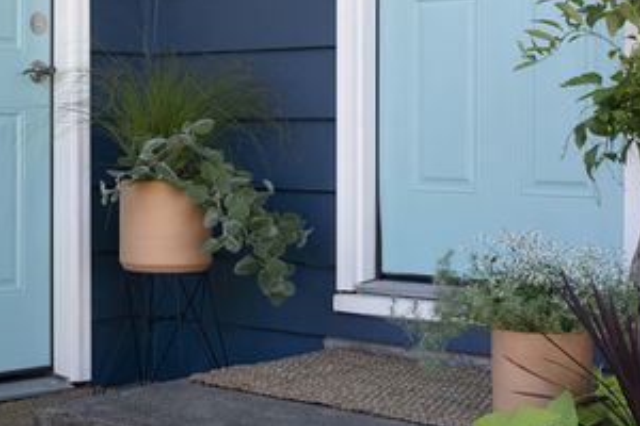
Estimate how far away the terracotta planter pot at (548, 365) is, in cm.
248.6
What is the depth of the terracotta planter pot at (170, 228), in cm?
346.1
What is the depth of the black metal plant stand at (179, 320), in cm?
397.9
